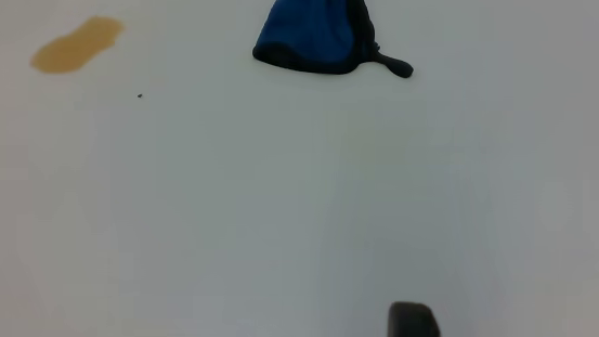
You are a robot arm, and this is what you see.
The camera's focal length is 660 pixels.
Query: If the camera photo were rotated 360 degrees, which side of the stain would the rag appear on: right or left?
Result: right
Query: Suppose the stain and the rag swapped spots. In the image, which side of the rag would the stain then be on: left or right?
Result: right
